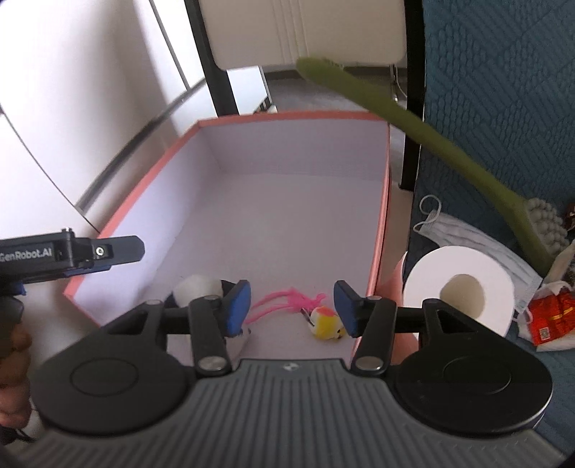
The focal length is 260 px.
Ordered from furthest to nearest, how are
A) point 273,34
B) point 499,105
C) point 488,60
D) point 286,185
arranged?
1. point 286,185
2. point 273,34
3. point 499,105
4. point 488,60

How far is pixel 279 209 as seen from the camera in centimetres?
38.5

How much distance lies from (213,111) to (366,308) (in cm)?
67.0

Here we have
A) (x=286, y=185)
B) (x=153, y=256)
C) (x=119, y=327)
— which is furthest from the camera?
(x=286, y=185)

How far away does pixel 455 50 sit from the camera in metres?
0.198

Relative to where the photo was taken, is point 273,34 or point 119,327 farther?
point 273,34

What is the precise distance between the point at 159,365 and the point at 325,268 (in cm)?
26.9

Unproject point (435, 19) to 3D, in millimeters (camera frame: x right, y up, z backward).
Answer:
(151, 210, -184)

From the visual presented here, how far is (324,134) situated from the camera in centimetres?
34.0

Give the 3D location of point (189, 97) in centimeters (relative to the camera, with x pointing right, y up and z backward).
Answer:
(-23.5, 29.0, -54.0)

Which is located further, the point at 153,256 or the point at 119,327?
the point at 153,256

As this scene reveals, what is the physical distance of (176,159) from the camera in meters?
0.377

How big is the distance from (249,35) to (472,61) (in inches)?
11.61

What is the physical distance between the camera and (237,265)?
0.341m

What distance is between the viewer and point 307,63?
29.5 cm

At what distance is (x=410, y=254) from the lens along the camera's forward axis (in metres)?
0.301

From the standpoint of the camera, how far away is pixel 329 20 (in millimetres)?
253

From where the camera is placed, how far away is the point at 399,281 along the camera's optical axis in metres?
0.182

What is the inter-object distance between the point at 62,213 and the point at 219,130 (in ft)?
0.960

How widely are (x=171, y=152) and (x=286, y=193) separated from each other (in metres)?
0.187

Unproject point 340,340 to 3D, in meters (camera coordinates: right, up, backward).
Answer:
(0.051, -0.120, -0.249)

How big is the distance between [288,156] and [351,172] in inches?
3.84

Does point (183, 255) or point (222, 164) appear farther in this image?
point (222, 164)
